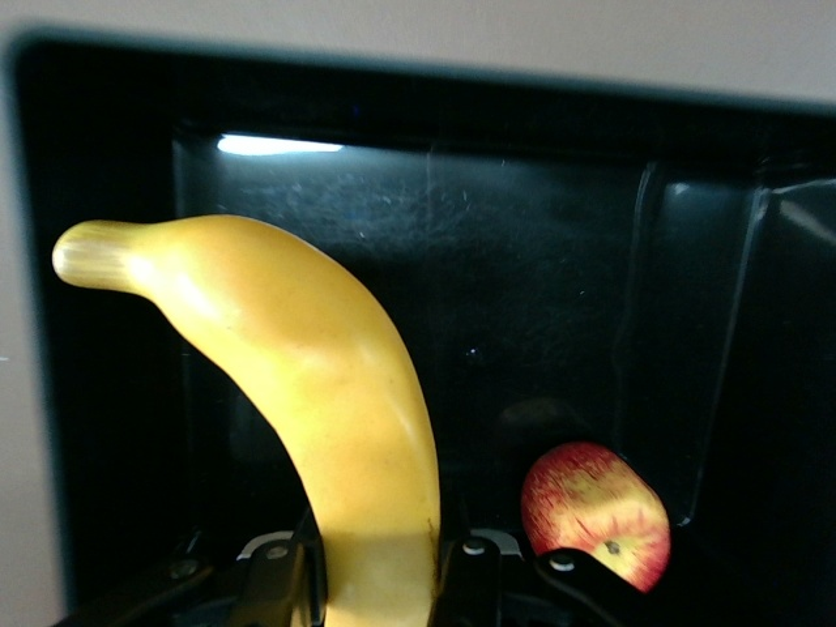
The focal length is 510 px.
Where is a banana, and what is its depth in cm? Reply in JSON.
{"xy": [303, 338], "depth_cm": 11.8}
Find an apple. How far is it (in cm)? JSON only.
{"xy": [588, 503], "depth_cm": 23.4}
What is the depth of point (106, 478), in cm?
19.5
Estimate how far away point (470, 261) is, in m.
0.263
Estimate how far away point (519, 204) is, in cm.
25.9
